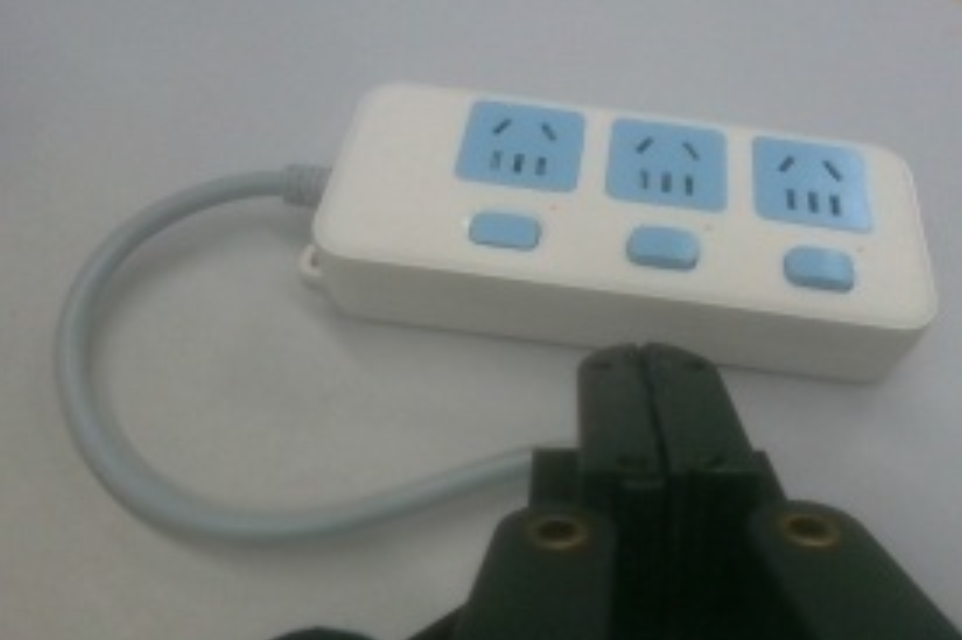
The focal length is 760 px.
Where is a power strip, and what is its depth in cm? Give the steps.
Position in the image: (564, 225)
Endpoints: (325, 193), (929, 270)
Size in pixels = sqrt((929 - 325)^2 + (270 - 193)^2) = 609 px
Actual size: about 16.5 cm
Distance from the camera = focal length * actual size / size in pixels = 760 * 16.5 / 609 = 20.6 cm
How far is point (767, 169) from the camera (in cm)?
22.2
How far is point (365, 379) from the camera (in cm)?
20.8
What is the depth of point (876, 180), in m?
0.22
